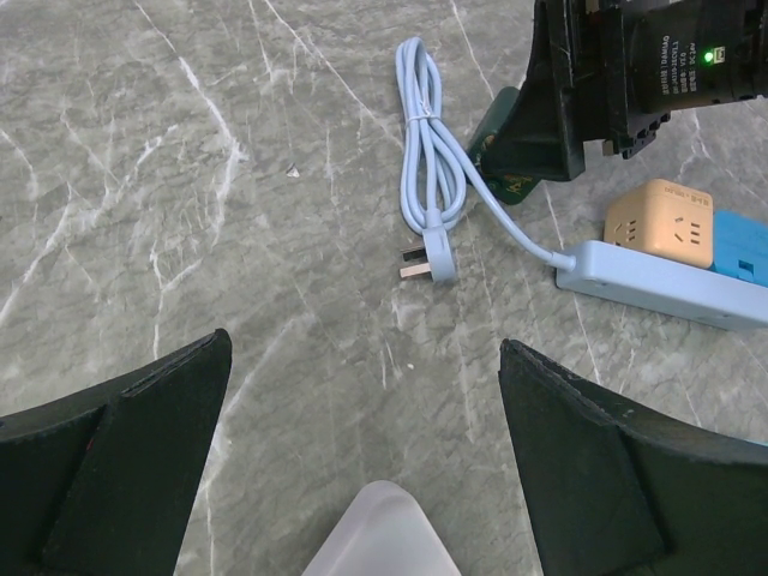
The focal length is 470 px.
For the tan cube plug at [663, 219] to line up with the gripper, a person would need to move it in this view to the left.
direction to move the tan cube plug at [663, 219] to reach the dark green cube adapter at [510, 189], left or right: left
Since the dark green cube adapter at [510, 189] won't move, the bright blue plug block at [739, 237] must go to the left in the image to meet it.
